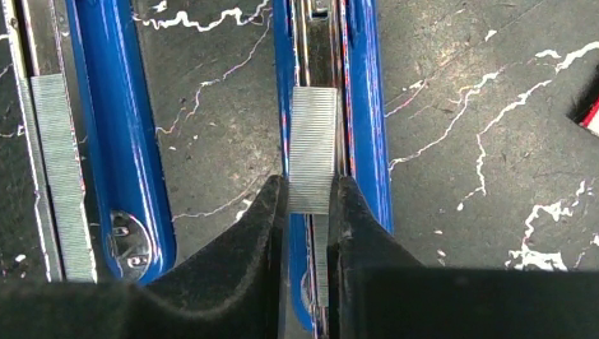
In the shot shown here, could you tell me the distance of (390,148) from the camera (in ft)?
0.614

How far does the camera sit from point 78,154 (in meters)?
0.171

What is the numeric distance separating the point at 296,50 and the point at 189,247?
0.284 ft

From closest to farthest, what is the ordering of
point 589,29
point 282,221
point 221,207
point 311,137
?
1. point 282,221
2. point 311,137
3. point 589,29
4. point 221,207

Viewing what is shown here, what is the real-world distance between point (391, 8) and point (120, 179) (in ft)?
0.350

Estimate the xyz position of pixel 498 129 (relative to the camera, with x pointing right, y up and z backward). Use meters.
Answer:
(0.067, 0.013, -0.181)

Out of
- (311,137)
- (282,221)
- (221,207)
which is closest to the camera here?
(282,221)

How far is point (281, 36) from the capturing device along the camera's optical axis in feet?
0.568

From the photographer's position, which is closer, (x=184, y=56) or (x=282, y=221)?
(x=282, y=221)

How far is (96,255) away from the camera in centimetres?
18.0

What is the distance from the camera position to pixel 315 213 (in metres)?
0.148

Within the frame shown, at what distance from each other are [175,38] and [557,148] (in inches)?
5.29

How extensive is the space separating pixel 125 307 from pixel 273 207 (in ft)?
0.252

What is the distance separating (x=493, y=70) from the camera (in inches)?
6.96

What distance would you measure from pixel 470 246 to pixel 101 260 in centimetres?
12.2

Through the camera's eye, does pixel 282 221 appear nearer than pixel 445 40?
Yes

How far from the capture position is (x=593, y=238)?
18.5cm

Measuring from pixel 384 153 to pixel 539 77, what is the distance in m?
0.057

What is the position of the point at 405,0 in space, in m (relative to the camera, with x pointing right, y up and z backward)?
(0.035, 0.055, -0.175)

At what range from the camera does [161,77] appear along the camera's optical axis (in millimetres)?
192

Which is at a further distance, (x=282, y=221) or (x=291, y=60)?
(x=291, y=60)

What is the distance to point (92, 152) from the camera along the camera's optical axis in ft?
0.580

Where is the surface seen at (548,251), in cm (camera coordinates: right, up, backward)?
(8.7, -2.8, -18.8)
